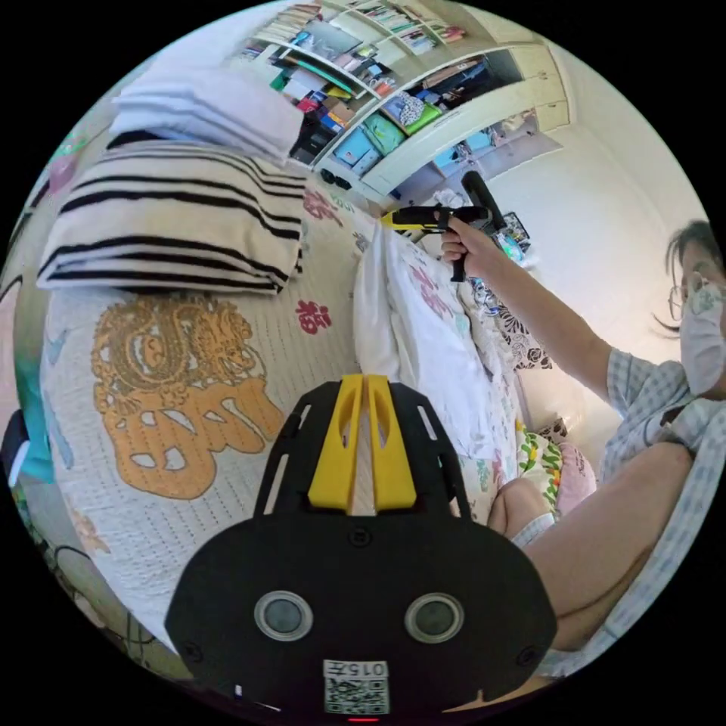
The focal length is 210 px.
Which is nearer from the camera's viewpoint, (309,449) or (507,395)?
(309,449)

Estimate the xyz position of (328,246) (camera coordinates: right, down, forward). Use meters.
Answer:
(-0.066, -0.224, 0.343)

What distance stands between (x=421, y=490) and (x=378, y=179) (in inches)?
100.29

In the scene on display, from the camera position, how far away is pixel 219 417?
0.158 meters

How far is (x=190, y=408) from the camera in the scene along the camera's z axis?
144 millimetres

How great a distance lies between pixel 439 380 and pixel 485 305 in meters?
1.233

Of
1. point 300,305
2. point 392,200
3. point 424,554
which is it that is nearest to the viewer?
point 424,554

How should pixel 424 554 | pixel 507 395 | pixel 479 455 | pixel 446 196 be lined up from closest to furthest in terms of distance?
pixel 424 554 → pixel 479 455 → pixel 507 395 → pixel 446 196

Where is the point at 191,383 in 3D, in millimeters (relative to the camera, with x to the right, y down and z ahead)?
(-153, 12, 149)

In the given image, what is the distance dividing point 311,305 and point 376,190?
2386mm

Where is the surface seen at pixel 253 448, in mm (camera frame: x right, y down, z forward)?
(-101, 71, 170)

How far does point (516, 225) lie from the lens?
4.870 ft

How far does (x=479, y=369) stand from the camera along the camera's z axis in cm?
80.9

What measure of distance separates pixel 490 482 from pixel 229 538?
72.1 cm

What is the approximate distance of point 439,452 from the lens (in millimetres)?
74

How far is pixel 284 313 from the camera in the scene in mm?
249

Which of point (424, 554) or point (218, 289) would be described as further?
point (218, 289)

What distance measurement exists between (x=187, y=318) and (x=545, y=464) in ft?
5.706

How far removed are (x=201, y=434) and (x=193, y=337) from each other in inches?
3.56

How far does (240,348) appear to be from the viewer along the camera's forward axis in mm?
193

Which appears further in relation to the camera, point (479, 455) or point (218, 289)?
point (479, 455)

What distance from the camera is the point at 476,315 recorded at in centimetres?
94.6

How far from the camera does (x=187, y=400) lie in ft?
0.471
